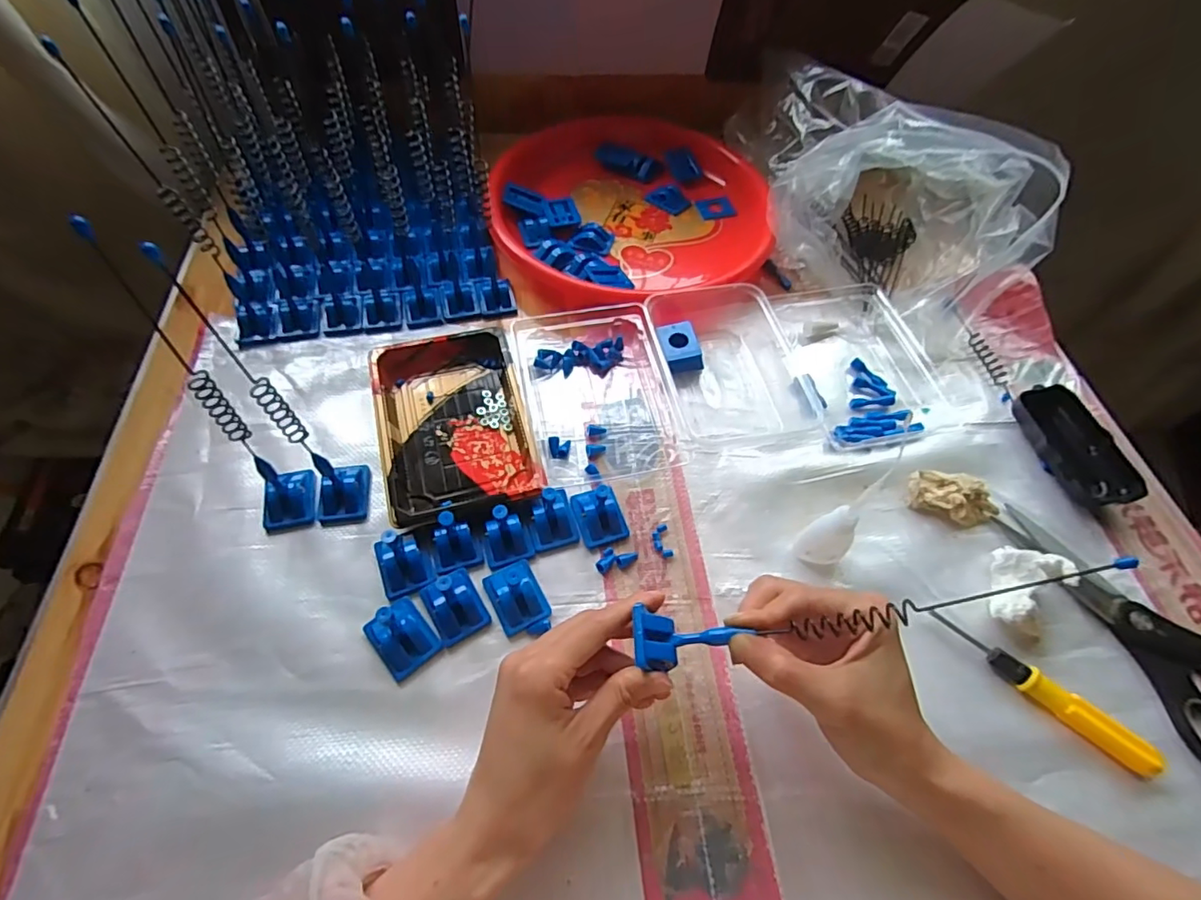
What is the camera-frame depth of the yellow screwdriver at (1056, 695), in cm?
35.6
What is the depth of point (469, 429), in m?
0.419
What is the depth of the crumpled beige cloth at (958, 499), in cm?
42.3
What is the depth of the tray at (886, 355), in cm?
49.6
